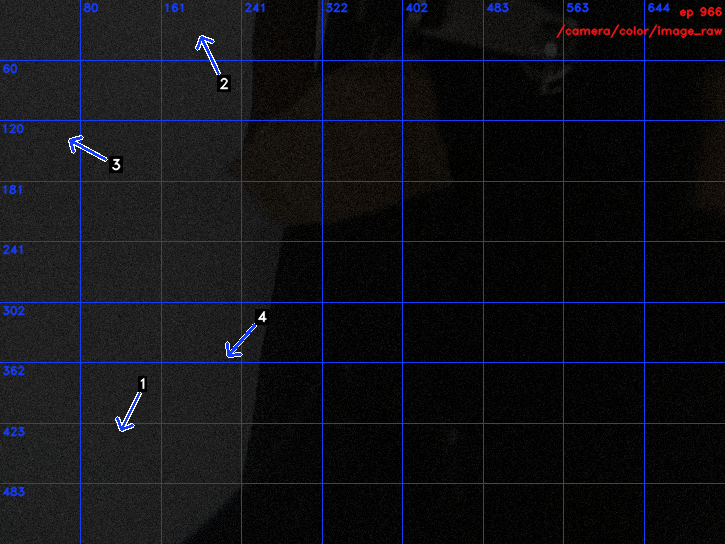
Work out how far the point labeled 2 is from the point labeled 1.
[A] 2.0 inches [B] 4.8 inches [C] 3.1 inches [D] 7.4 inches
[D] 7.4 inches
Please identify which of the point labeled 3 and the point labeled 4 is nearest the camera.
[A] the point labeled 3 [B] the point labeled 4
[B] the point labeled 4
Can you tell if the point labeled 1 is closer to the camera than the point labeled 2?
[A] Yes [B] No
[A] Yes
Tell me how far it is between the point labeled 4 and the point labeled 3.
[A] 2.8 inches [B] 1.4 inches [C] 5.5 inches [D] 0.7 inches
[C] 5.5 inches
